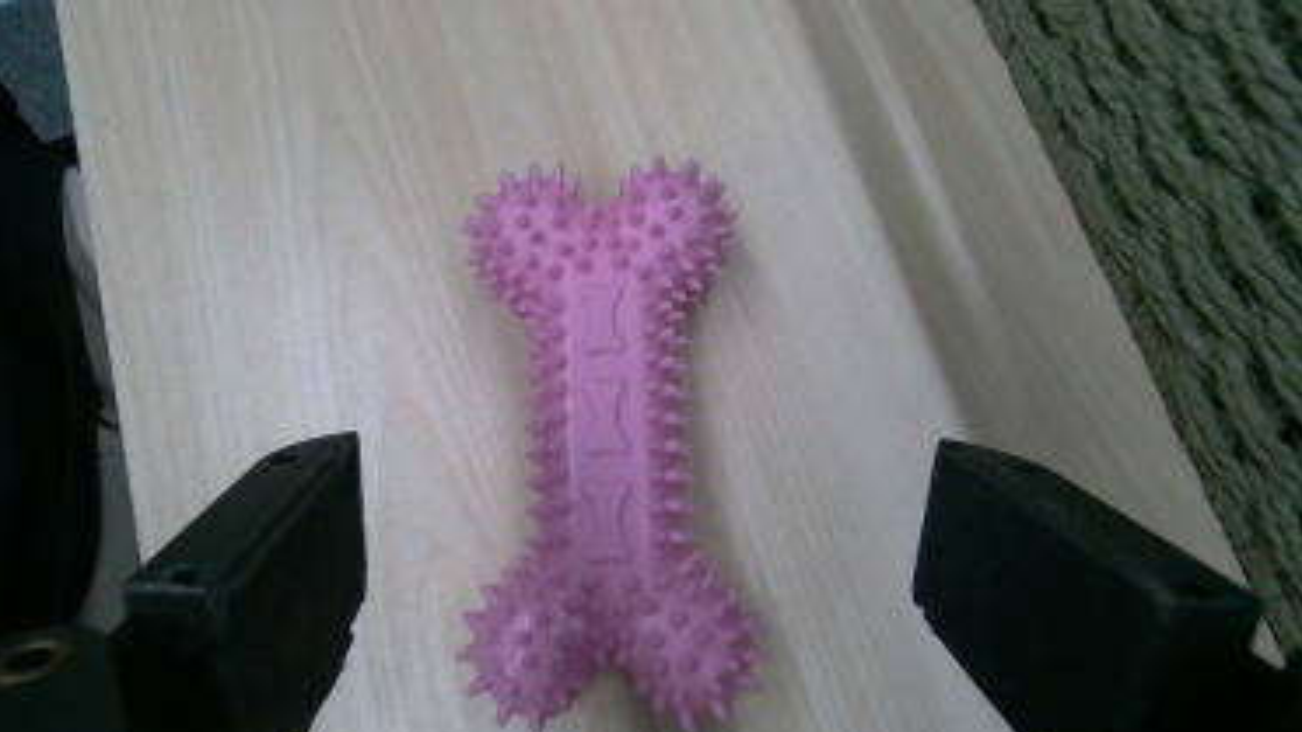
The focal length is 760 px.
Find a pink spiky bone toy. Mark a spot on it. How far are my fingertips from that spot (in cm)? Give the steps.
Where the fingertips would meet: at (626, 464), depth ≈ 11.2 cm
Pink spiky bone toy: at (610, 597), depth ≈ 14.2 cm
Forward = object depth − fingertip depth = 14.2 − 11.2 = 3.0 cm
Right of the fingertips ≈ 0.0 cm
Down from the fingertips ≈ 2.7 cm
Total distance = √(forward² + right² + down²) = √(3.0² + 0.0² + 2.7²) = 4.0 cm
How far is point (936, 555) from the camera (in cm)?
9.4
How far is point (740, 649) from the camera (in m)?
0.14
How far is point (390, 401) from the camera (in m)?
0.18
